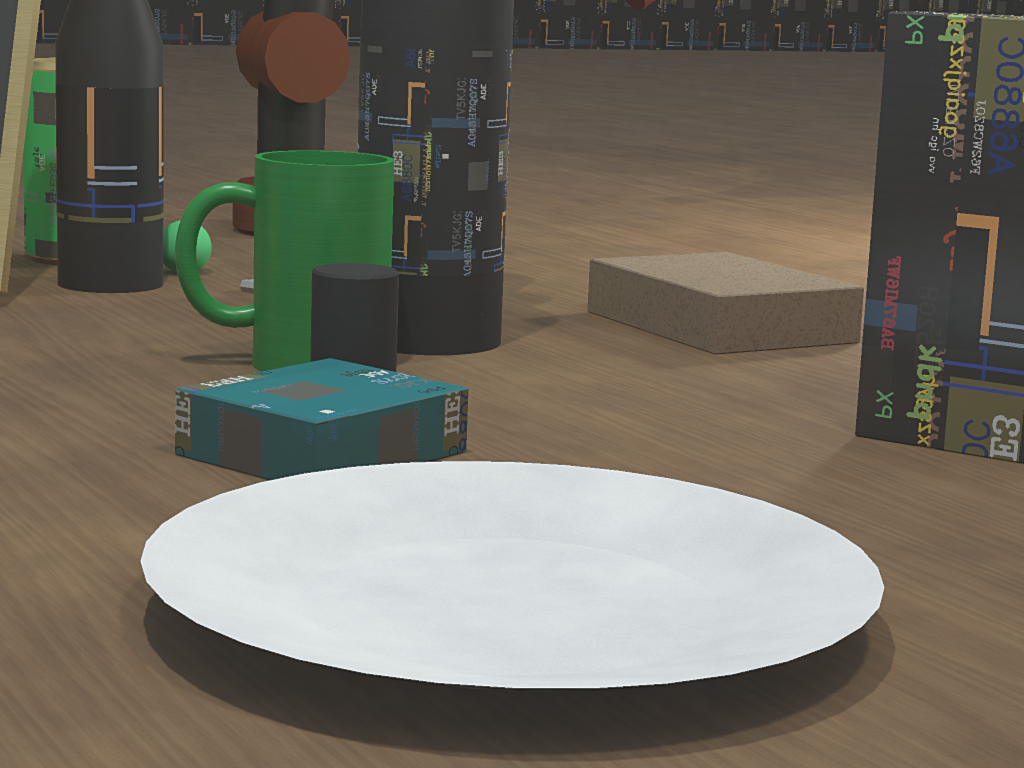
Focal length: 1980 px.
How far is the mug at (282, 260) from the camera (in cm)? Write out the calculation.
True size ≈ 10.0 cm
Edge pixels: (175, 258), (390, 263)
Size in the image = √((390 - 175)² + (263 - 258)²) = 215 px
Distance from the camera = focal length × true size / size in the image = 1980 × 10.0 / 215 = 92.1 cm
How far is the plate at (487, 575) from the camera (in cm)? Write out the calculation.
True size ≈ 21.8 cm
Edge pixels: (142, 555), (880, 598)
Size in the image = √((880 - 142)² + (598 - 555)²) = 739 px
Distance from the camera = focal length × true size / size in the image = 1980 × 21.8 / 739 = 58.4 cm
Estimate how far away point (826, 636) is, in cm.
54.5
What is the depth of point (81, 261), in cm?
112.0
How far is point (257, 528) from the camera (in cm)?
64.2
